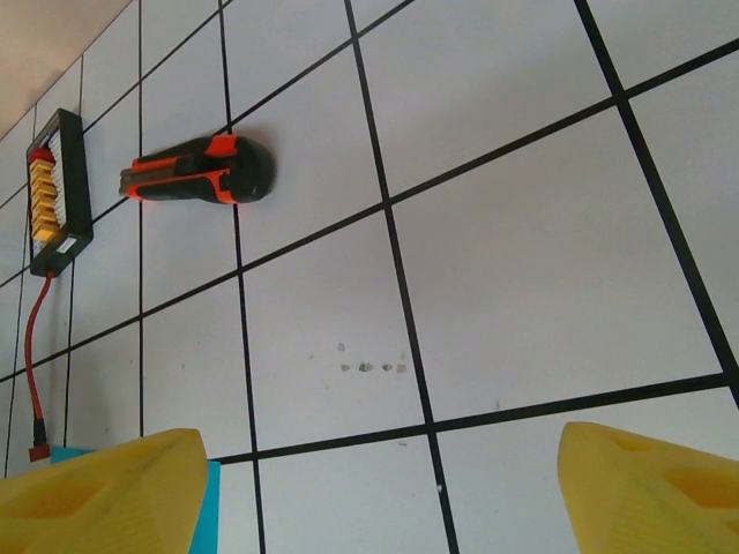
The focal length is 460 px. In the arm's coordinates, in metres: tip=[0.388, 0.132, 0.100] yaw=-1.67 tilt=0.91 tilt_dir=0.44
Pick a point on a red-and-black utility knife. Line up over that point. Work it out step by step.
Red-and-black utility knife: pixel (195, 171)
Spot straight below the gripper: (513, 432)
Offset right in the picture ≈ -0.167 m
Offset up in the picture ≈ 0.148 m
Picture right, in the arm's axes = (cos(yaw), sin(yaw)) = (cos(-1.67), sin(-1.67)) = (-0.099, -0.995)
Picture up, in the arm's axes = (-sin(yaw), cos(yaw)) = (0.995, -0.099)
Move = offset right * picture right + offset up * picture up = -0.167 * (-0.099, -0.995) + 0.148 * (0.995, -0.099) = (0.164, 0.152) m
Goal = tip + move = (0.388, 0.132) + (0.164, 0.152) = (0.552, 0.284) m
Length of the move = sqrt(0.164^2 + 0.152^2) = 0.224 m
Lined up before moving (within 0.02 m)? 0.224 >= 0.02, so no
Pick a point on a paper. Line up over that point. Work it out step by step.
Paper: pixel (213, 514)
Spot straight below the gripper: (513, 432)
Offset right in the picture ≈ -0.160 m
Offset up in the picture ≈ -0.042 m
Picture right, in the arm's axes = (cos(yaw), sin(yaw)) = (cos(-1.67), sin(-1.67)) = (-0.099, -0.995)
Picture up, in the arm's axes = (-sin(yaw), cos(yaw)) = (0.995, -0.099)
Move = offset right * picture right + offset up * picture up = -0.160 * (-0.099, -0.995) + (-0.042) * (0.995, -0.099) = (-0.026, 0.163) m
Goal = tip + move = (0.388, 0.132) + (-0.026, 0.163) = (0.362, 0.295) m
Length of the move = sqrt((-0.026)^2 + 0.163^2) = 0.165 m
Lined up before moving (within 0.02 m)? 0.165 >= 0.02, so no
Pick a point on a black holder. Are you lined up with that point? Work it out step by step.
Black holder: pixel (57, 191)
Spot straight below the gripper: (513, 432)
Offset right in the picture ≈ -0.358 m
Offset up in the picture ≈ 0.193 m
Picture right, in the arm's axes = (cos(yaw), sin(yaw)) = (cos(-1.67), sin(-1.67)) = (-0.099, -0.995)
Picture up, in the arm's axes = (-sin(yaw), cos(yaw)) = (0.995, -0.099)
Move = offset right * picture right + offset up * picture up = -0.358 * (-0.099, -0.995) + 0.193 * (0.995, -0.099) = (0.227, 0.337) m
Goal = tip + move = (0.388, 0.132) + (0.227, 0.337) = (0.615, 0.469) m
Length of the move = sqrt(0.227^2 + 0.337^2) = 0.406 m
Lined up (within 0.02 m)? 0.406 >= 0.02, so no
